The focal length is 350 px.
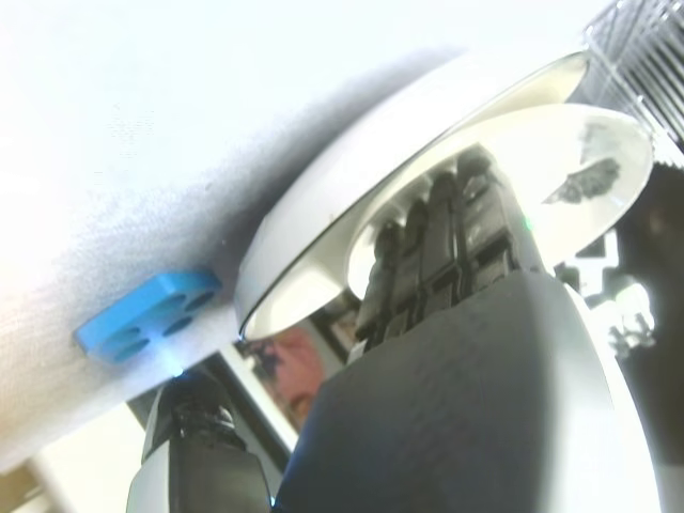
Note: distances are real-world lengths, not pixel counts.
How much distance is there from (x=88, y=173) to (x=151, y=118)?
1.6 centimetres

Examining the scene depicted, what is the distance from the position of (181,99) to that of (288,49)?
24 mm

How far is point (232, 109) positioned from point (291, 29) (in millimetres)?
20

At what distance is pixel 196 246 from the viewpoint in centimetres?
11.3

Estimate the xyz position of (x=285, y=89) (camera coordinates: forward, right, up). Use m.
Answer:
(0.082, -0.019, 0.043)

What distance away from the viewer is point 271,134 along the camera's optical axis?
9.2cm

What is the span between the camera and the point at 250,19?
0.204 feet

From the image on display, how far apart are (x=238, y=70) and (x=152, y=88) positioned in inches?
0.66

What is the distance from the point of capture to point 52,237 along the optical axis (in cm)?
7.2

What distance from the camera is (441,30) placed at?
104 millimetres

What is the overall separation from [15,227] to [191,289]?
6.1 cm

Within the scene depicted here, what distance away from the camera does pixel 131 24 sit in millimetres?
50

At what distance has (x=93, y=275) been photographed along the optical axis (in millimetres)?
90

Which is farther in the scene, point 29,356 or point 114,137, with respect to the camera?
point 29,356

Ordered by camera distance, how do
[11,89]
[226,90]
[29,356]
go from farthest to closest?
[29,356], [226,90], [11,89]

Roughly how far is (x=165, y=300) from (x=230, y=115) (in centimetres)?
6.9

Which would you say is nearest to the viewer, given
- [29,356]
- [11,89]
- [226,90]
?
[11,89]

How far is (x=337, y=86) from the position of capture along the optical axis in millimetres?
94

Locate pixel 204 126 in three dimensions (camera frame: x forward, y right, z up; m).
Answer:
(0.075, -0.034, 0.031)

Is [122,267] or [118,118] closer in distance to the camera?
[118,118]

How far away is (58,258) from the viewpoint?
77mm

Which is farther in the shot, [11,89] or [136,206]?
[136,206]

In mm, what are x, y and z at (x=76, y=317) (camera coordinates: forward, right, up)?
(101, -84, -13)
